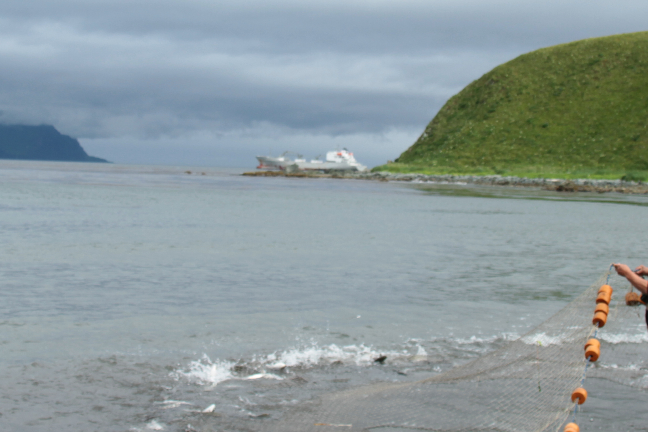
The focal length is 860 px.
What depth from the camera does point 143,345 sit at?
13752 millimetres

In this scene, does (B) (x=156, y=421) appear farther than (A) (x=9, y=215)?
No

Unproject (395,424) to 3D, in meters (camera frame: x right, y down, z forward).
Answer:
(0.77, 2.25, 9.48)

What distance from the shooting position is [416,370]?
1255 cm

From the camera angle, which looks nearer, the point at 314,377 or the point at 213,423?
the point at 213,423

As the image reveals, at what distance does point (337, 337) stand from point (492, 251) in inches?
664

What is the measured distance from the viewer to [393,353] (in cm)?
1360

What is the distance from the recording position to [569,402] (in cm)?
942

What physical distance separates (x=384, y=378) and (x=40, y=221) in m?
32.9

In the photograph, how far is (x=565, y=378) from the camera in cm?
1044

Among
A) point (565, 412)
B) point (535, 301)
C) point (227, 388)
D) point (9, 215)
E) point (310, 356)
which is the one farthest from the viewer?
point (9, 215)

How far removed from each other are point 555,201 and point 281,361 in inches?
2359

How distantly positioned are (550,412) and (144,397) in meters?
4.75

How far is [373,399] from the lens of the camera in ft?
34.0

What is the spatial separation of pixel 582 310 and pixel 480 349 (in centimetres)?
218

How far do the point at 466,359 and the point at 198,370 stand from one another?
4.13 m

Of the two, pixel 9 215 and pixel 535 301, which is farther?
pixel 9 215

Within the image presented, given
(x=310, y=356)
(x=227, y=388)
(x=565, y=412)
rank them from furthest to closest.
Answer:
1. (x=310, y=356)
2. (x=227, y=388)
3. (x=565, y=412)

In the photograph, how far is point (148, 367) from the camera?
40.0ft

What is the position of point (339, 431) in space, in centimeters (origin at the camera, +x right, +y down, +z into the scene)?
(16, 221, 903)

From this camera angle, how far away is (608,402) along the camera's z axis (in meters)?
10.6

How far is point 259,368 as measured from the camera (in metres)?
12.3

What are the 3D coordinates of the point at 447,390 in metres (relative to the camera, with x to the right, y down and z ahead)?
(1.55, 2.18, 10.98)
